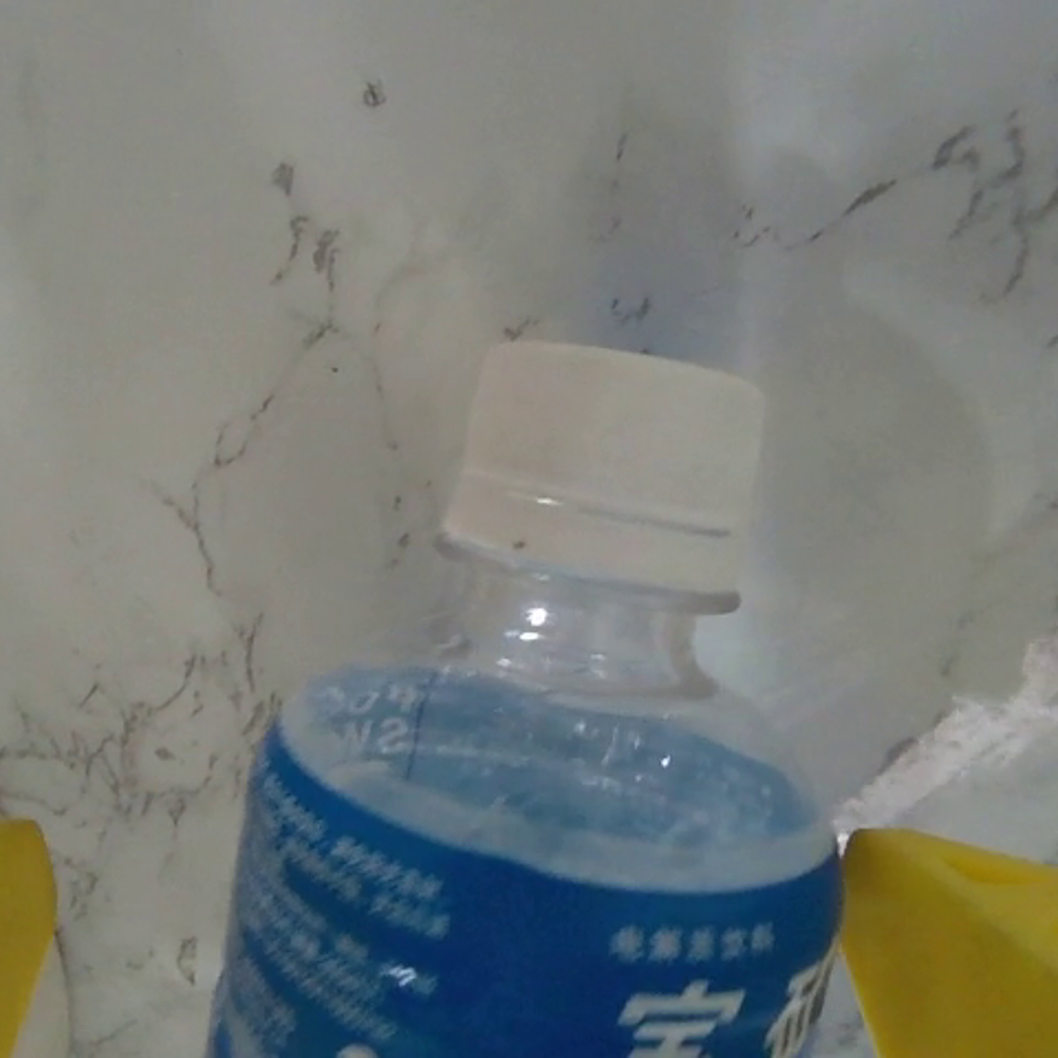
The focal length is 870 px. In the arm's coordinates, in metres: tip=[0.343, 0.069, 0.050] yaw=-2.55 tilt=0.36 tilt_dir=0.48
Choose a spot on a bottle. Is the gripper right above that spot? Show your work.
Bottle: pixel (525, 843)
Going straight down, the gripper lands at: (445, 871)
Gap right in the image ≈ 0.012 m
Gap up in the image ≈ 0.017 m
Image right, in the arm's axes = (cos(yaw), sin(yaw)) = (cos(-2.55), sin(-2.55)) = (-0.830, -0.558)
Image up, in the arm's axes = (-sin(yaw), cos(yaw)) = (0.558, -0.830)
Move = gap right · image right + gap up · image up = 0.012 · (-0.830, -0.558) + 0.017 · (0.558, -0.830) = (0.000, -0.021) m
Goal = tip + move = (0.343, 0.069) + (0.000, -0.021) = (0.343, 0.048) m
Distance to move = √(0.000² + (-0.021)²) = 0.021 m
Lined up (within 0.02 m)? 0.021 ≥ 0.02, so no
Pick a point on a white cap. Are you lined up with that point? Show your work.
White cap: pixel (609, 468)
Going straight down, the gripper lands at: (445, 871)
Gap right in the image ≈ 0.009 m
Gap up in the image ≈ 0.036 m
Image right, in the arm's axes = (cos(yaw), sin(yaw)) = (cos(-2.55), sin(-2.55)) = (-0.830, -0.558)
Image up, in the arm's axes = (-sin(yaw), cos(yaw)) = (0.558, -0.830)
Move = gap right · image right + gap up · image up = 0.009 · (-0.830, -0.558) + 0.036 · (0.558, -0.830) = (0.013, -0.035) m
Goal = tip + move = (0.343, 0.069) + (0.013, -0.035) = (0.356, 0.034) m
Distance to move = √(0.013² + (-0.035)²) = 0.037 m
Lined up (within 0.02 m)? 0.037 ≥ 0.02, so no
